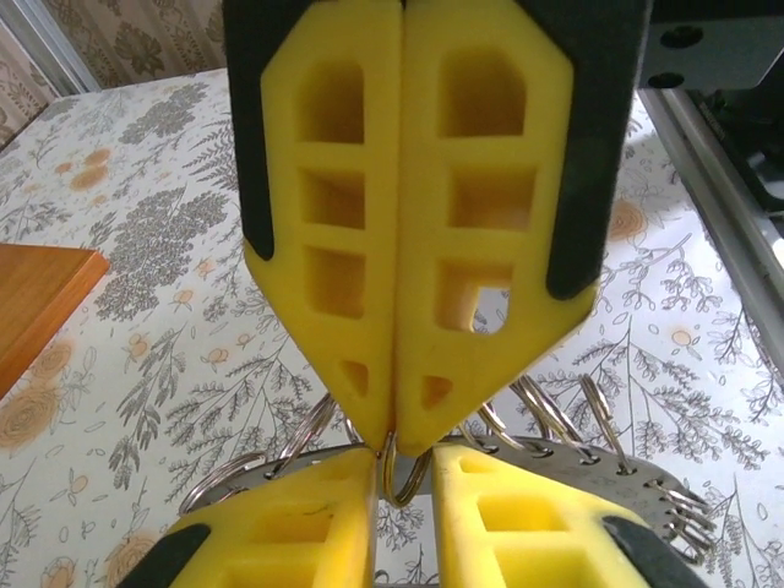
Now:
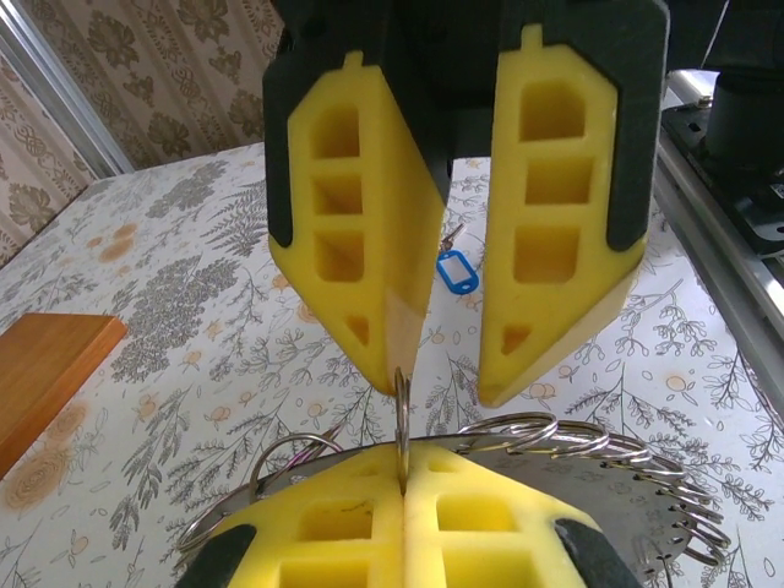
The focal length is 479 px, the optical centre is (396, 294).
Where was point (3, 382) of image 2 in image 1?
out of view
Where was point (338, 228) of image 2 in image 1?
moved
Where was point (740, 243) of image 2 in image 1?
[749, 200]
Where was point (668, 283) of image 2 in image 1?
[676, 237]
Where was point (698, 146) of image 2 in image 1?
[714, 95]
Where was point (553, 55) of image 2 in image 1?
moved
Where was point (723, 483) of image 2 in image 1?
[723, 434]
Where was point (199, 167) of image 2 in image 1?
[175, 89]
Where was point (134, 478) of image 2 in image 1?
[130, 419]
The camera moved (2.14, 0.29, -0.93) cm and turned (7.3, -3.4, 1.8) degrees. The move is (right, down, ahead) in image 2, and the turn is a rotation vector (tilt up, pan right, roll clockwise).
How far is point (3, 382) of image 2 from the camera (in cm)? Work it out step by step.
Match in image 1: out of view, so can't triangulate
Estimated depth ≈ 36.9 cm
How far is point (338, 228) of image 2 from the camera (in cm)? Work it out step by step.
Match in image 1: it moved, so can't triangulate
Estimated depth ≈ 9.3 cm
